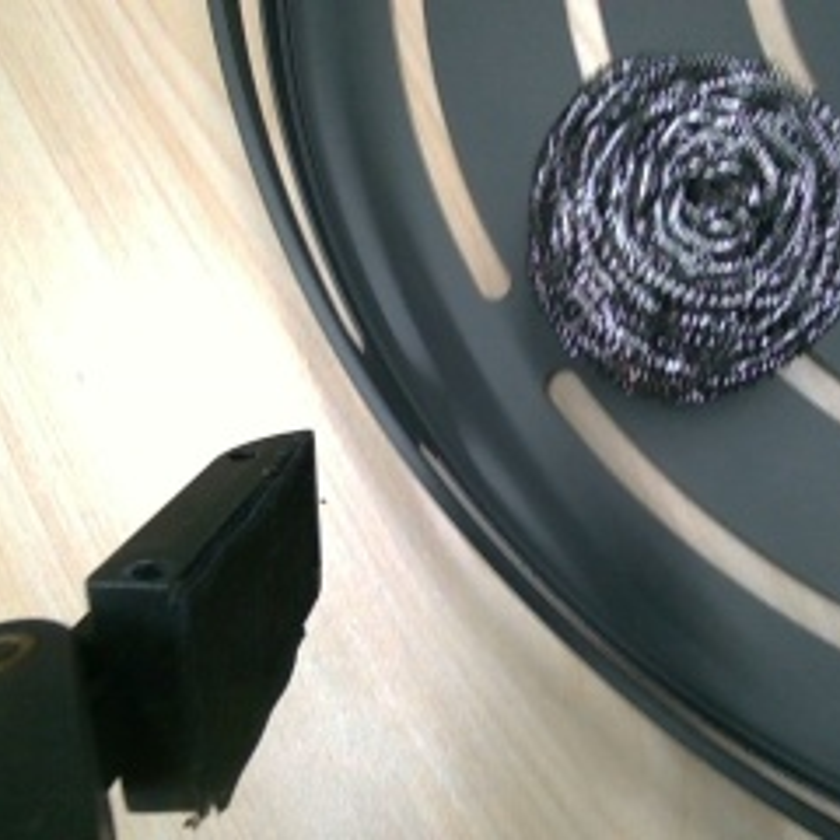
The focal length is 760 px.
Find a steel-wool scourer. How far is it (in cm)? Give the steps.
Position in the image: (698, 222)
Edge pixels: (696, 57), (696, 400)
Apparent span = 400 - 57 = 343 px
True span ≈ 6.1 cm
Depth = focal length · true span / apparent span = 760 · 6.1 / 343 = 13.5 cm
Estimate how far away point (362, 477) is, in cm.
16.9
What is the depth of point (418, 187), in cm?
17.2
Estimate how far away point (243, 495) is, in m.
0.078
